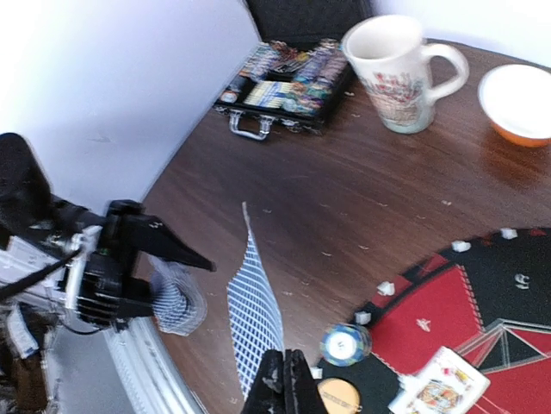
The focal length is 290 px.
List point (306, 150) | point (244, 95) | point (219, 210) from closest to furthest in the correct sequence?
point (306, 150)
point (219, 210)
point (244, 95)

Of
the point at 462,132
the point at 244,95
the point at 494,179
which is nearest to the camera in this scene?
the point at 494,179

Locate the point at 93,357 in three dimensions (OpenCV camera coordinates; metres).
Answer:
(-0.427, 0.351, 0.514)

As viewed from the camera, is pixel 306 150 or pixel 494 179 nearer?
pixel 494 179

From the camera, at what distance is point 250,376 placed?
0.393ft

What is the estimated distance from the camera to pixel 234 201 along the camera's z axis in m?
0.48

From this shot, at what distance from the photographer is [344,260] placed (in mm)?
340

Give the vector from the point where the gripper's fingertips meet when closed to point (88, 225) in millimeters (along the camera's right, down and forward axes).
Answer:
(-165, -37, 122)

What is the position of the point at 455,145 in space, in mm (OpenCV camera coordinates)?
(223, -75, 321)

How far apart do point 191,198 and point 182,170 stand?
10.1 cm

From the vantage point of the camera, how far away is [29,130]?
475 millimetres

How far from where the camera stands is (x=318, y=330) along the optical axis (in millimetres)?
316

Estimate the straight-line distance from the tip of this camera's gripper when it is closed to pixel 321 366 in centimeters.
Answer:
24.1

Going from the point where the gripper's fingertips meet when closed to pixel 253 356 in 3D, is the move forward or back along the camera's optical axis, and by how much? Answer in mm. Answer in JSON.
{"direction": "forward", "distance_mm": 34}

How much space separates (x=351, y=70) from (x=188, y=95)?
1.411ft

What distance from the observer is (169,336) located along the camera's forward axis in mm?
429

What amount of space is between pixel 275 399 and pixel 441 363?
0.25m

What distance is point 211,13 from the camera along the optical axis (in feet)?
2.06

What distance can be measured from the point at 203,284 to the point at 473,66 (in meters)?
0.55

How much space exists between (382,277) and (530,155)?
0.24 meters

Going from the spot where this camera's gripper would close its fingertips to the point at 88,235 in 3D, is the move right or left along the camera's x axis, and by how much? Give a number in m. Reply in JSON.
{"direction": "left", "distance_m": 0.148}

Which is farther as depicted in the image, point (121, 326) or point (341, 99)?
point (121, 326)

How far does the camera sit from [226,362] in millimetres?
356

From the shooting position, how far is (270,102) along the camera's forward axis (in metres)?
0.51

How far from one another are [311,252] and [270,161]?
181 millimetres

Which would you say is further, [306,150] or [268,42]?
[268,42]

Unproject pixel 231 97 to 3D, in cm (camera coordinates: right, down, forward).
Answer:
(-10.3, -22.9, 59.1)
